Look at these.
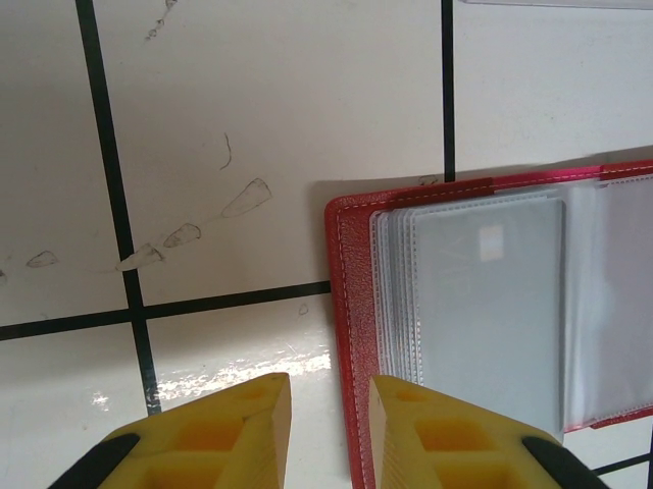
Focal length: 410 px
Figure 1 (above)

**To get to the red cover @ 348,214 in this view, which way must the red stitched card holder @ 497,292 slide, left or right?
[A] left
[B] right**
A

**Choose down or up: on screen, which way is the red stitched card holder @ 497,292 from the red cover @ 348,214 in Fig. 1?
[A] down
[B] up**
A

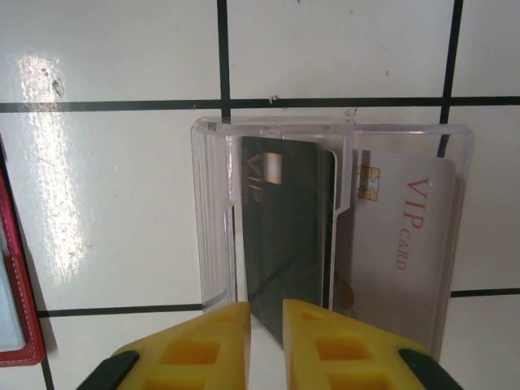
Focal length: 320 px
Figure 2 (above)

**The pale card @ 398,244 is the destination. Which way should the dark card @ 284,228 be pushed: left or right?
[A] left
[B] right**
B

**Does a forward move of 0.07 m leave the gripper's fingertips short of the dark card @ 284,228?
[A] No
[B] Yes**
A

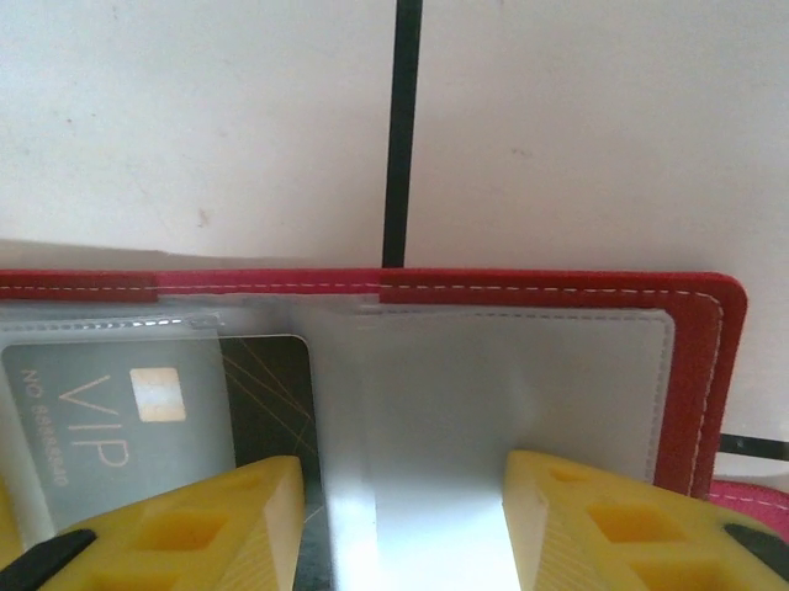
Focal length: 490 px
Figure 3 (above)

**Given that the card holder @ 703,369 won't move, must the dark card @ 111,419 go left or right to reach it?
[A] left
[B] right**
B

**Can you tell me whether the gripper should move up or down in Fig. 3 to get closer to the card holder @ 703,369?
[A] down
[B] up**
B

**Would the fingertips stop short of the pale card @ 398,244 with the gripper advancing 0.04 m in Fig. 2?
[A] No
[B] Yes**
A

